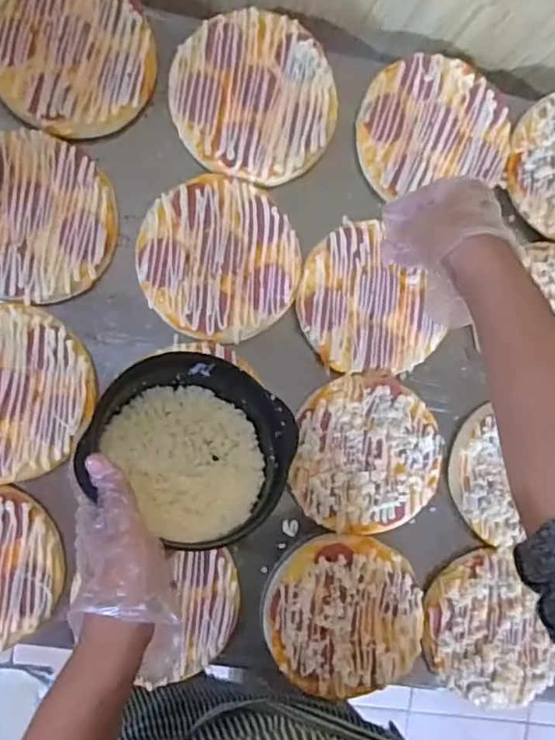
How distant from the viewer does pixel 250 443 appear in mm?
484

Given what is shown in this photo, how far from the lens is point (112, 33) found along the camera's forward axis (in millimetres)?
562

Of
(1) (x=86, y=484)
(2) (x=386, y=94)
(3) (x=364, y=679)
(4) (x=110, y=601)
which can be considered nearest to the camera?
(4) (x=110, y=601)

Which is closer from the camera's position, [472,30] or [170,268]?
[170,268]

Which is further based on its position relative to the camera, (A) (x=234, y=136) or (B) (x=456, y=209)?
(A) (x=234, y=136)

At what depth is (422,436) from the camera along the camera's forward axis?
590 millimetres

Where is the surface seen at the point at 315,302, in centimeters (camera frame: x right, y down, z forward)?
(3.3, -6.1, 58.5)

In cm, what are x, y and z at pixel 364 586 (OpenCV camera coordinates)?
(8.1, 20.7, 56.7)

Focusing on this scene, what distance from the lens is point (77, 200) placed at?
21.37 inches

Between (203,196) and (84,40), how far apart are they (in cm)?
17.0

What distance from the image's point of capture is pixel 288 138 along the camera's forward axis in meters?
0.59

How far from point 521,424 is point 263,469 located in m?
0.18

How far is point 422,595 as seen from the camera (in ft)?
1.93

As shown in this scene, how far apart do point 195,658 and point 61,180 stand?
44.2 cm

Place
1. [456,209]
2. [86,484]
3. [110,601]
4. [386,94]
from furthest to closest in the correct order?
[386,94]
[456,209]
[86,484]
[110,601]

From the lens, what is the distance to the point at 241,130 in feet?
1.91

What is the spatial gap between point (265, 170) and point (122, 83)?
0.488 feet

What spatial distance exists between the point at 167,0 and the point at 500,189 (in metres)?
0.38

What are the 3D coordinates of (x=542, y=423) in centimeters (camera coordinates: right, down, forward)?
(16.4, 3.5, 39.4)

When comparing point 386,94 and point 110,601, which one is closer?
point 110,601

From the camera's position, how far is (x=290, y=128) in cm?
59.5

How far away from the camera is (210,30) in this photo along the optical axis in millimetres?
579

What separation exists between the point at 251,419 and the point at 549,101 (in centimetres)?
43.9
